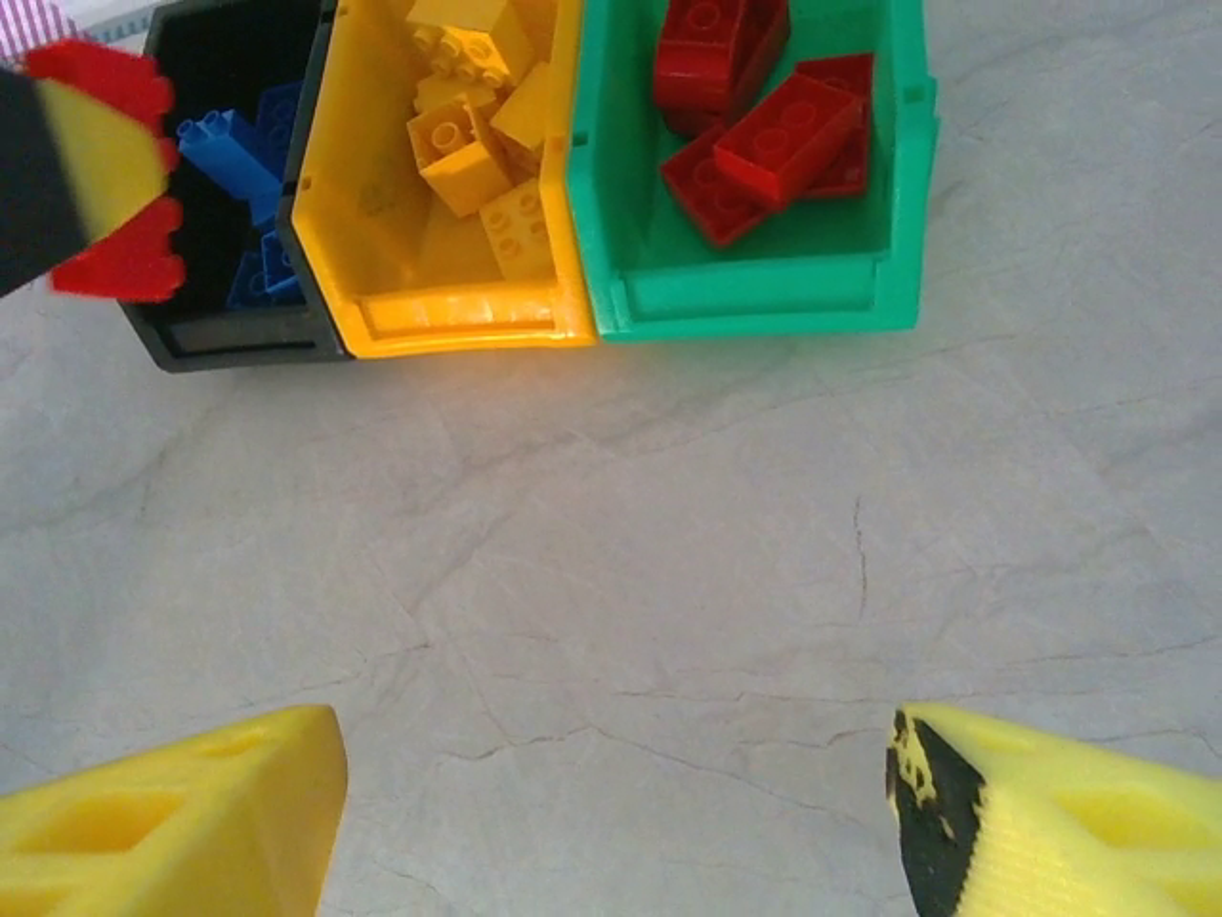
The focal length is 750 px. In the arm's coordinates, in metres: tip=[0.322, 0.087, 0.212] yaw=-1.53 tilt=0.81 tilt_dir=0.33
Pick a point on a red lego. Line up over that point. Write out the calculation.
Red lego: at (795, 132)
Going straight down, the gripper lands at: (775, 714)
Error right in the image: about 0.030 m
Error up in the image: about 0.210 m
Image right, in the arm's axes = (cos(yaw), sin(yaw)) = (cos(-1.53), sin(-1.53)) = (0.041, -0.999)
Image up, in the arm's axes = (-sin(yaw), cos(yaw)) = (0.999, 0.041)
Move = error right * image right + error up * image up = 0.030 * (0.041, -0.999) + 0.210 * (0.999, 0.041) = (0.211, -0.021) m
New position = tip + move = (0.322, 0.087) + (0.211, -0.021) = (0.533, 0.066) m
Distance to move = sqrt(0.211^2 + (-0.021)^2) = 0.212 m
Already lined up (within 0.02 m)? 0.212 >= 0.02, so no
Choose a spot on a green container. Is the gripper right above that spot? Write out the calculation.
Green container: at (829, 266)
Going straight down, the gripper lands at: (775, 714)
Error right in the image: about 0.036 m
Error up in the image: about 0.152 m
Image right, in the arm's axes = (cos(yaw), sin(yaw)) = (cos(-1.53), sin(-1.53)) = (0.041, -0.999)
Image up, in the arm's axes = (-sin(yaw), cos(yaw)) = (0.999, 0.041)
Move = error right * image right + error up * image up = 0.036 * (0.041, -0.999) + 0.152 * (0.999, 0.041) = (0.153, -0.030) m
New position = tip + move = (0.322, 0.087) + (0.153, -0.030) = (0.475, 0.057) m
Distance to move = sqrt(0.153^2 + (-0.030)^2) = 0.156 m
Lined up (within 0.02 m)? 0.156 >= 0.02, so no
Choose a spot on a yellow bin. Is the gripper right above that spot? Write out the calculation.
Yellow bin: at (417, 295)
Going straight down, the gripper lands at: (775, 714)
Error right in the image: about -0.131 m
Error up in the image: about 0.172 m
Image right, in the arm's axes = (cos(yaw), sin(yaw)) = (cos(-1.53), sin(-1.53)) = (0.041, -0.999)
Image up, in the arm's axes = (-sin(yaw), cos(yaw)) = (0.999, 0.041)
Move = error right * image right + error up * image up = -0.131 * (0.041, -0.999) + 0.172 * (0.999, 0.041) = (0.166, 0.138) m
New position = tip + move = (0.322, 0.087) + (0.166, 0.138) = (0.488, 0.225) m
Distance to move = sqrt(0.166^2 + 0.138^2) = 0.216 m
Lined up (within 0.02 m)? 0.216 >= 0.02, so no
